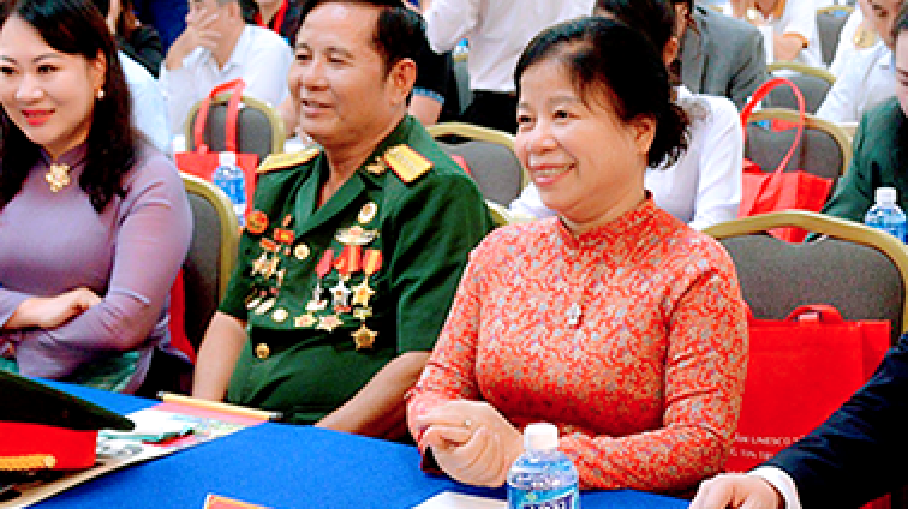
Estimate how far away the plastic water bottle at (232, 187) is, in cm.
367.4
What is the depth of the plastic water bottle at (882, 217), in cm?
266.9
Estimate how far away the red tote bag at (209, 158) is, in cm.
392.2
